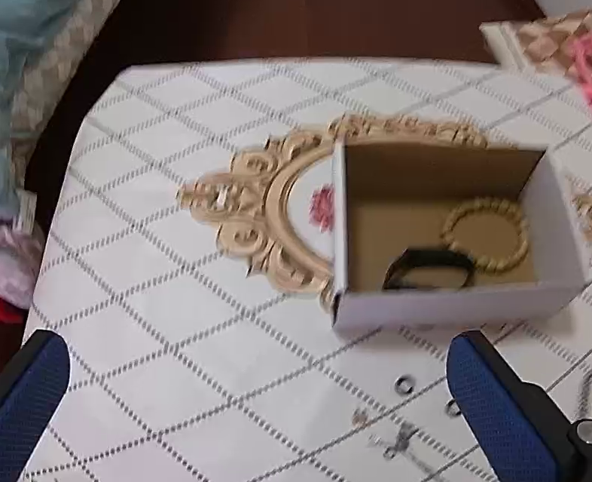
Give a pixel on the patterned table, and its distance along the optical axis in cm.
(222, 366), 33cm
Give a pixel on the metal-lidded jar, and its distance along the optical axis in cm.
not found
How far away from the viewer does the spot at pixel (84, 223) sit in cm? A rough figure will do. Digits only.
39
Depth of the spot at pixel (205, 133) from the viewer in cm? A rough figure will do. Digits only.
44
